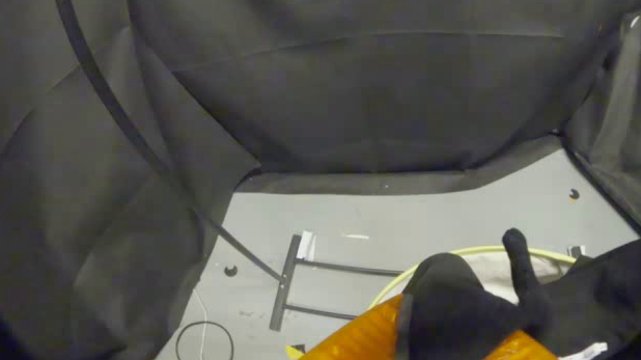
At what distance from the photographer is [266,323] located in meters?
0.373

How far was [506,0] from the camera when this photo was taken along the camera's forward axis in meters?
0.229

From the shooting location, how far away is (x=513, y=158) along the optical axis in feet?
1.380

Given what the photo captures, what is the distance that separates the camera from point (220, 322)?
0.389 m

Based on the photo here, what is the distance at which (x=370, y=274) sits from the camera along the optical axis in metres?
0.387

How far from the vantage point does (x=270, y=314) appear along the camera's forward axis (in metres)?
0.379

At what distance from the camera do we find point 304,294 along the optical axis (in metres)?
0.388

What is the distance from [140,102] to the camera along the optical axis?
1.215ft
